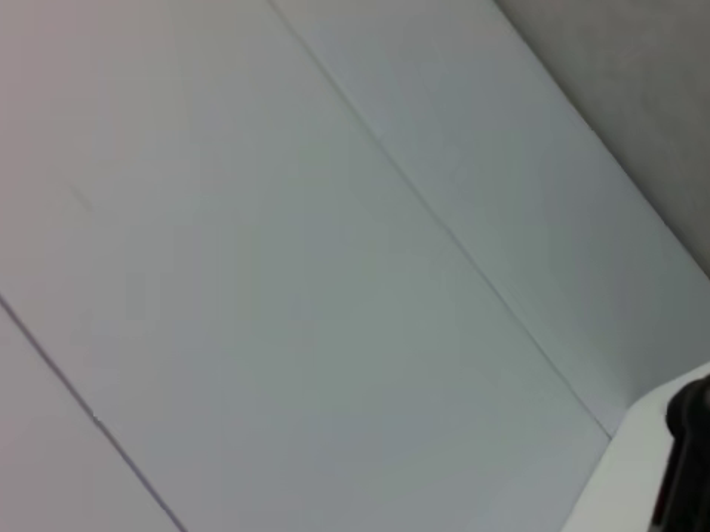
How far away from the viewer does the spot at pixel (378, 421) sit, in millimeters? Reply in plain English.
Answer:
It's roughly 573 millimeters from the lens.
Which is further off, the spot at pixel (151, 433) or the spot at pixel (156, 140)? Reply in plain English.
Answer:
The spot at pixel (156, 140) is more distant.
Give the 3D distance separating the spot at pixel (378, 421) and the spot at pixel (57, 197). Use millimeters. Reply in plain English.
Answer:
I get 235 millimeters.
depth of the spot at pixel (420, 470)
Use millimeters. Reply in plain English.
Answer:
Around 575 millimeters.
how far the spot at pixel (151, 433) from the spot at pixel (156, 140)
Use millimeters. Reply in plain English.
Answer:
Roughly 187 millimeters.
